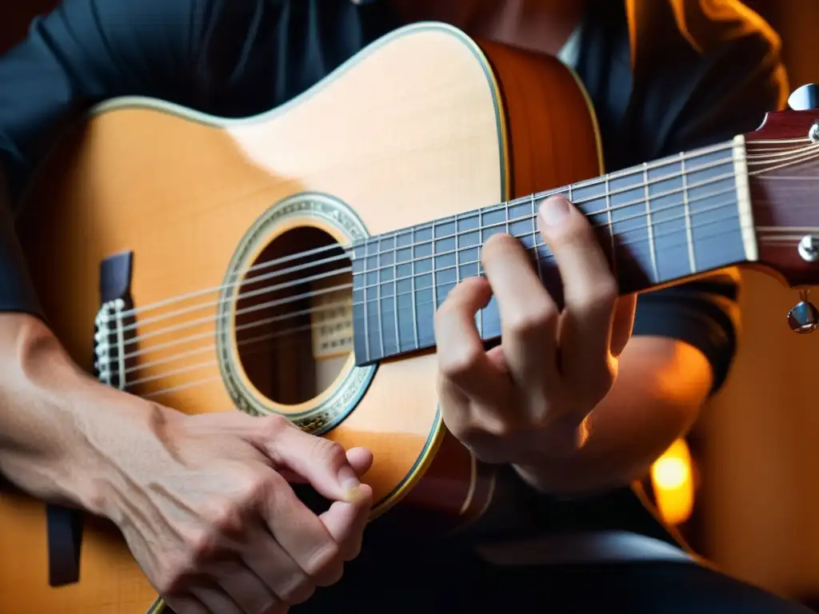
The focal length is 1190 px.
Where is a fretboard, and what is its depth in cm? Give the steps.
Pixel: (614, 204)
Edges: (355, 299), (745, 191)
Apparent size = sqrt((745 - 355)^2 + (299 - 191)^2) = 405 px
True size: about 40.0 cm
Depth = focal length * true size / apparent size = 1190 * 40.0 / 405 = 117.5 cm
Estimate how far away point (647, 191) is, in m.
1.155
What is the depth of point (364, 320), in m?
1.390
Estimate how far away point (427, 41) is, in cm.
146.8
